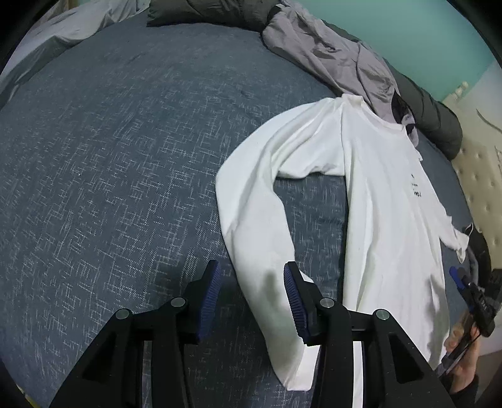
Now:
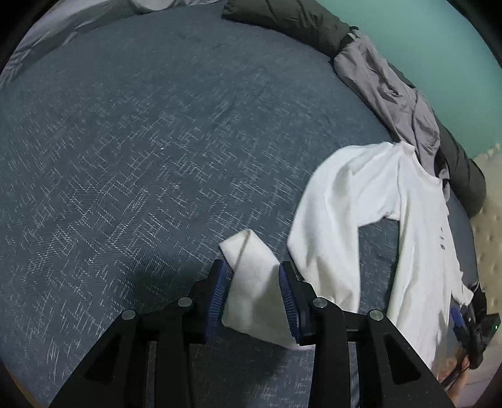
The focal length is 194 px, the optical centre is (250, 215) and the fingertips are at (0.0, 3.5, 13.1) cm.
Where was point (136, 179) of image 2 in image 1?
[65, 205]
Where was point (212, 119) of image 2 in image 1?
[116, 134]
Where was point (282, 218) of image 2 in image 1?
[180, 204]
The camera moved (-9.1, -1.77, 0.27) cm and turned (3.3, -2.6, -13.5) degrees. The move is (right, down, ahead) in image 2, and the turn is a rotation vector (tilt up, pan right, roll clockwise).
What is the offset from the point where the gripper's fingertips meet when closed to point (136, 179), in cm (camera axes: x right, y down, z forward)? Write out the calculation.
Match in image 1: (65, 205)
Lens distortion: too large to triangulate
Depth ≈ 14.8 cm
Right of the camera ≈ -10.1 cm
Down from the camera ≈ -3.2 cm
From the fingertips = (right, down, depth) - fingertips = (-10.1, -3.2, 14.8) - (0.0, 3.5, 13.1) = (-10.1, -6.7, 1.7) cm
Between the fingers? no
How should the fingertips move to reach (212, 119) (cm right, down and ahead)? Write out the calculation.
Match in image 1: (116, 134)
Lens distortion: too large to triangulate
Depth ≈ 20.3 cm
Right of the camera ≈ -4.4 cm
Down from the camera ≈ -11.2 cm
From the fingertips = (right, down, depth) - fingertips = (-4.4, -11.2, 20.3) - (0.0, 3.5, 13.1) = (-4.4, -14.7, 7.2) cm
Between the fingers? no
